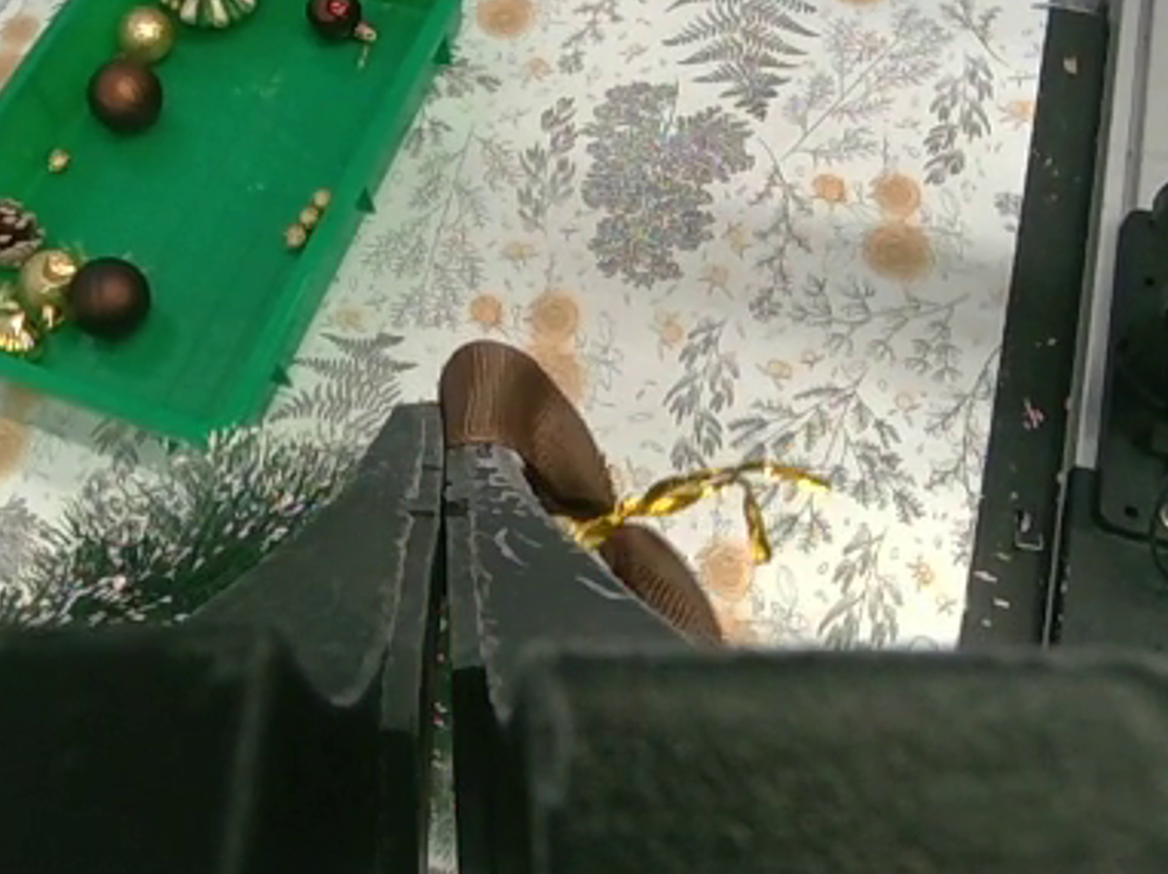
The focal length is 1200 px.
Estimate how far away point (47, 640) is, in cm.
3.3
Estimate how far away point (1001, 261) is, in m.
0.684
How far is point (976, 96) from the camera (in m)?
0.746
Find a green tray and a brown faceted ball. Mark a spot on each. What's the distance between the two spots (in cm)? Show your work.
Green tray: pixel (273, 117), depth ~ 78.3 cm
Brown faceted ball: pixel (108, 301), depth ~ 67.5 cm
Difference across the image ~ 14.2 cm
Depth difference = 78.3 - 67.5 = 10.8 cm
Total distance = sqrt(difference across the image**2 + depth difference**2) = sqrt(14.2**2 + 10.8**2) = 17.8 cm
